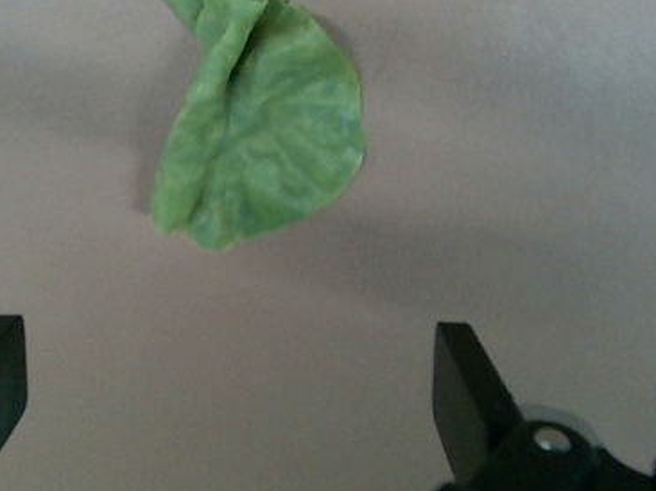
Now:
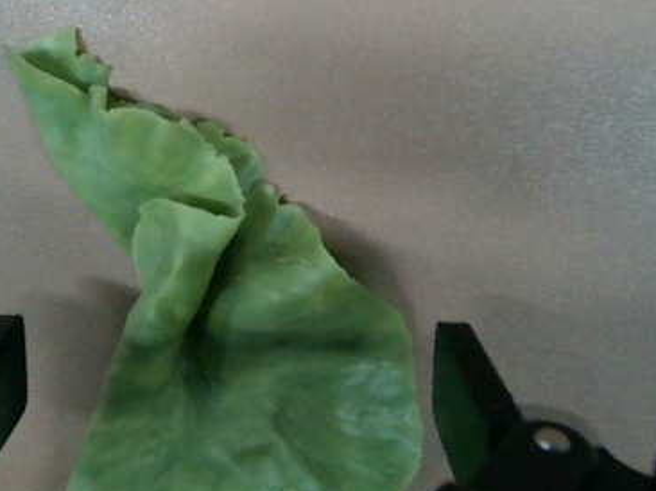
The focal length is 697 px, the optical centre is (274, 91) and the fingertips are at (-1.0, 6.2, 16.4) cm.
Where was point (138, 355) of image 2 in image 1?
[203, 83]
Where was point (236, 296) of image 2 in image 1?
[260, 51]
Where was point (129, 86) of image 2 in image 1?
out of view
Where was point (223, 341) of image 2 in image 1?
[251, 79]
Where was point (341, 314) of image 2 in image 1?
[322, 62]
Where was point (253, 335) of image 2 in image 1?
[270, 75]
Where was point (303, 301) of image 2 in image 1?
[302, 50]
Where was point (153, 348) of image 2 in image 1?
[213, 77]
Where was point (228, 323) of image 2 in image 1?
[255, 67]
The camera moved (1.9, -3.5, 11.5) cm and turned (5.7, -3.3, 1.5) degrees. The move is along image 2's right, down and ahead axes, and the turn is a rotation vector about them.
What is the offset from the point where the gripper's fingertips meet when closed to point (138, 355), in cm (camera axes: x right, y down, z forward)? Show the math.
Same point in image 1: (203, 83)
Lens distortion: small
Corrected for the turn = (203, 83) rotated by (-5.7, 3.3, -1.5) degrees = (244, 154)
Shift in y = 154 - 355 = -201 px
Pixels from centre = 154 - 91 = 63 px
Depth = (focal length * move down - pixels from centre * move ahead) / shift = (697 * (-3.5) - 63 * 11.5) / (-201) = (-2439.5 - 724.5) / (-201) = -3164 / (-201) = 15.7 cm
Right of the camera = (x - centre x) * depth / focal length = (138 - 274) * 15.7 / 697 = -3.1 cm
Down from the camera = (y - centre y) * depth / focal length = (355 - 91) * 15.7 / 697 = 5.9 cm
From the fingertips = (right, down, depth) - fingertips = (-3.1, 5.9, 15.7) - (-1.0, 6.2, 16.4) = (-2.1, -0.3, -0.7) cm
Is that point where the fingertips would close? maybe
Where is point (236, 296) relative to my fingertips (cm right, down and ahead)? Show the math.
Same point in image 1: (260, 51)
Lens distortion: small
Corrected for the turn = (260, 51) rotated by (-5.7, 3.3, -1.5) degrees = (300, 120)
Shift in y = 120 - 296 = -176 px
Pixels from centre = 120 - 91 = 29 px
Depth = (focal length * move down - pixels from centre * move ahead) / shift = (697 * (-3.5) - 29 * 11.5) / (-176) = (-2439.5 - 333.5) / (-176) = -2773 / (-176) = 15.8 cm
Right of the camera = (x - centre x) * depth / focal length = (236 - 274) * 15.8 / 697 = -0.9 cm
Down from the camera = (y - centre y) * depth / focal length = (296 - 91) * 15.8 / 697 = 4.6 cm
From the fingertips = (right, down, depth) - fingertips = (-0.9, 4.6, 15.8) - (-1.0, 6.2, 16.4) = (0.1, -1.6, -0.6) cm
Is that point where the fingertips would close? maybe
